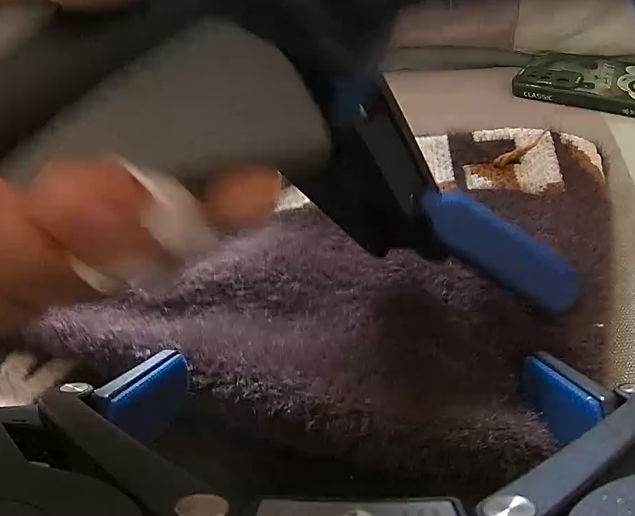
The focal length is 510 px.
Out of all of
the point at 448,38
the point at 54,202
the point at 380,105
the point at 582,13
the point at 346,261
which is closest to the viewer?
the point at 54,202

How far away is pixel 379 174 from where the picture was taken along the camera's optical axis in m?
0.136

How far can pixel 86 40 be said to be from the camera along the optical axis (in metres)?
0.071

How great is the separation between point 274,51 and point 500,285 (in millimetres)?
102

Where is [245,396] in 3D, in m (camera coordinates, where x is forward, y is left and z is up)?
(0.149, 0.021, -0.041)

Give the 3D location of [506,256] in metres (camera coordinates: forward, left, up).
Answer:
(0.150, -0.056, 0.000)

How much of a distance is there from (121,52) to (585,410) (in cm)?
10.5

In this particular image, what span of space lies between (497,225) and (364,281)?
5.1cm

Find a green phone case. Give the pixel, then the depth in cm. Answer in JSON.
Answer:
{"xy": [619, 93], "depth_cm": 29.6}

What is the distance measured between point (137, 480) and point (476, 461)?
8.1cm

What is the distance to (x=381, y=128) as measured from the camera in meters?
0.136

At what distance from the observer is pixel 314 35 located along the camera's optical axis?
8.4cm

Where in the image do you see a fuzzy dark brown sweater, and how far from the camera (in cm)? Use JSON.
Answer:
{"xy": [375, 351], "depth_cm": 15.1}

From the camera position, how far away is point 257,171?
8.0cm

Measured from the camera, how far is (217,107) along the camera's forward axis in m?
0.079

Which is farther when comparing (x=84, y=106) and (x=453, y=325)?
(x=453, y=325)

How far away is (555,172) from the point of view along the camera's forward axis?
0.205m

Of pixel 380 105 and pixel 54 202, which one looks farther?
pixel 380 105

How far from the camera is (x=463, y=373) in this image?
0.139m
